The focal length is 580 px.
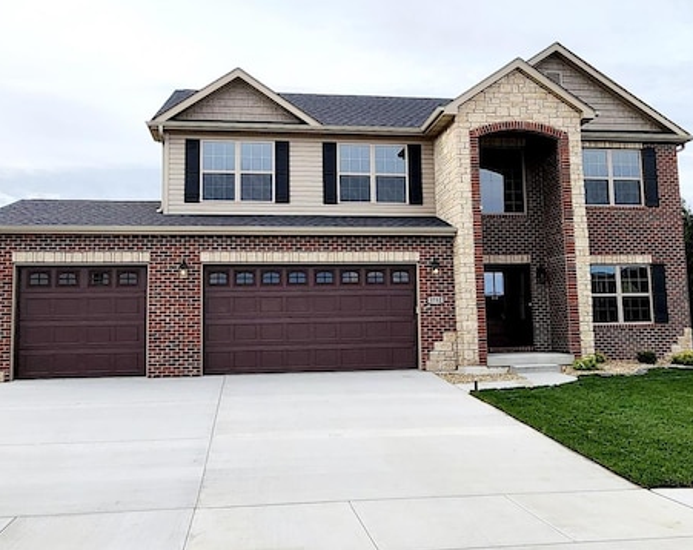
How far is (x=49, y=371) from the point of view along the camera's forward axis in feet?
41.0

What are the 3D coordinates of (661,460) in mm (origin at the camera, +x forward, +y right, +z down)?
(6516, 3477, 2043)

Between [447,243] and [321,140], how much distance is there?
4.20 m

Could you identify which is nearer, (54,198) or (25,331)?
(25,331)

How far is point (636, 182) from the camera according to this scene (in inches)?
619

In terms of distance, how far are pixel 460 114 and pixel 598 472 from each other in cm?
953

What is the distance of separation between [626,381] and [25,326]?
41.6ft

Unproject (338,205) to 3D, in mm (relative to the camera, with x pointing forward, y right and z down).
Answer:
(14752, -203, -1800)

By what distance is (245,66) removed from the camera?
14591 millimetres

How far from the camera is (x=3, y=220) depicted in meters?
12.6

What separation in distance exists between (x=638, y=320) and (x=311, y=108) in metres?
10.5

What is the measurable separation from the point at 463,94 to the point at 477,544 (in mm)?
11315

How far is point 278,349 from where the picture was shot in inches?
519

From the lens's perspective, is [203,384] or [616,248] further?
[616,248]

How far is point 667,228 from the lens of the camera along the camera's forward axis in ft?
51.3

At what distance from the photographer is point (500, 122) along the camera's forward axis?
13871 millimetres

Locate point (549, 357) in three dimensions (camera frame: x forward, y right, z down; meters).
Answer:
(13.91, 4.82, 1.95)

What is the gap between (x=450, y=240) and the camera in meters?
13.9

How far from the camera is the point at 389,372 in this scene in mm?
13250

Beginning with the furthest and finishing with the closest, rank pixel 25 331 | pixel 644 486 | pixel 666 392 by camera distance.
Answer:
pixel 25 331
pixel 666 392
pixel 644 486

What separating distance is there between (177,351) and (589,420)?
8.40 metres

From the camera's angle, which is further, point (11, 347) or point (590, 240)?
point (590, 240)

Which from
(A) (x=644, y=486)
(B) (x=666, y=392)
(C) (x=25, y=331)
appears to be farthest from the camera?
(C) (x=25, y=331)
